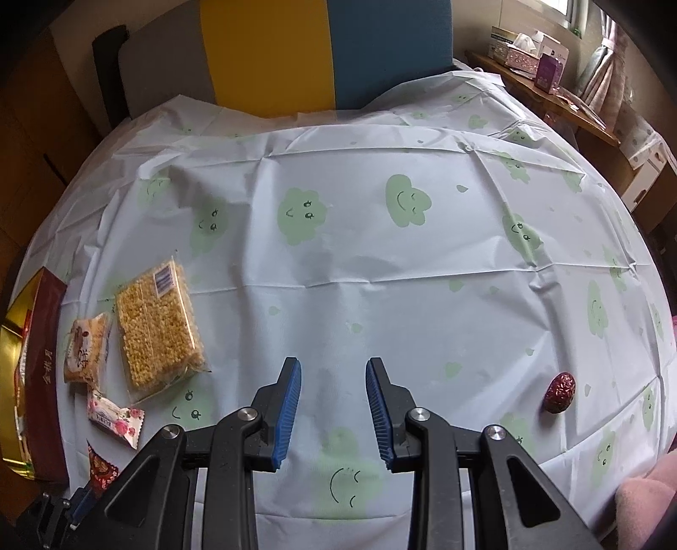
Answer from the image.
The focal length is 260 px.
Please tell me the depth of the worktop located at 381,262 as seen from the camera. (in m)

0.192 m

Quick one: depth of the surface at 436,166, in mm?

237 mm

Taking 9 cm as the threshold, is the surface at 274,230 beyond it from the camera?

Yep

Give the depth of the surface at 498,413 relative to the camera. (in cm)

13.7 cm

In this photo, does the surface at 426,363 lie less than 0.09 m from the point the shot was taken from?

Nope

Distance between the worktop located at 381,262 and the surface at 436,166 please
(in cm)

14.3 cm

